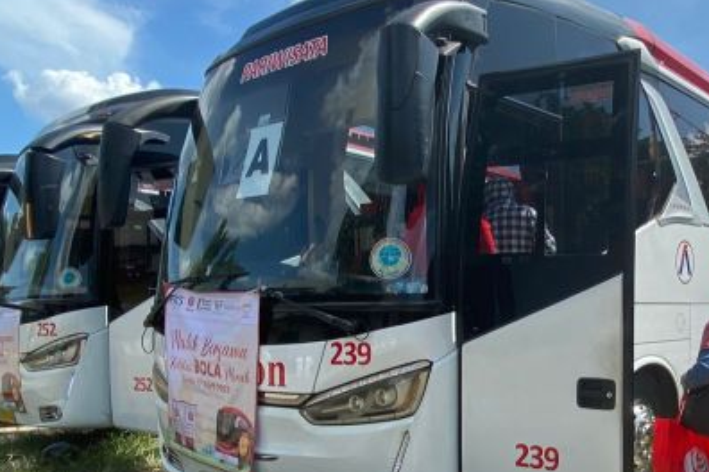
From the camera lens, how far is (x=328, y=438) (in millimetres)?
4113

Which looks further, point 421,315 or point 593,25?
point 593,25

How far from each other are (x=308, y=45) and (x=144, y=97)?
3.58 m

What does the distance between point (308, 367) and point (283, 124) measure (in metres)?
1.41

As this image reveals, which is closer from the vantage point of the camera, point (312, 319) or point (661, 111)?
point (312, 319)

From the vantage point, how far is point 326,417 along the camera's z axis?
413 cm

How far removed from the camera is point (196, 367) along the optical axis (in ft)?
15.7

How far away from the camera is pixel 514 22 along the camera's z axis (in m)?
4.85

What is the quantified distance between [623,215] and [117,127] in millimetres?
3537

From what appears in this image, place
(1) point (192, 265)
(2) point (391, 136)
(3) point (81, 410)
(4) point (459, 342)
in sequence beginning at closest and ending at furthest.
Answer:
1. (2) point (391, 136)
2. (4) point (459, 342)
3. (1) point (192, 265)
4. (3) point (81, 410)

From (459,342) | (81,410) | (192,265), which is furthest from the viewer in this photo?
(81,410)

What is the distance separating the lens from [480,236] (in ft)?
13.9

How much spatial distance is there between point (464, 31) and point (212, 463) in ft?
8.60

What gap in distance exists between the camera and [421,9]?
12.6 ft

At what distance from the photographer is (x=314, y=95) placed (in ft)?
15.3

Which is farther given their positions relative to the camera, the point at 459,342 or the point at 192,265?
the point at 192,265

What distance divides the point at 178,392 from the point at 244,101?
1746 millimetres

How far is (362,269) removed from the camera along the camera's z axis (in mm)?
4167

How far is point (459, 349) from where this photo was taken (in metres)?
4.19

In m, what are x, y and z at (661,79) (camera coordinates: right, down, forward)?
(2.22, -1.13, 5.88)

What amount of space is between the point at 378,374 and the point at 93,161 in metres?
4.89

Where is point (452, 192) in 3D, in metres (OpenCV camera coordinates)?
(0.49, -0.22, 4.21)

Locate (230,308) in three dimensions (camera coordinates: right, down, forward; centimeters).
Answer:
(-65, 37, 455)
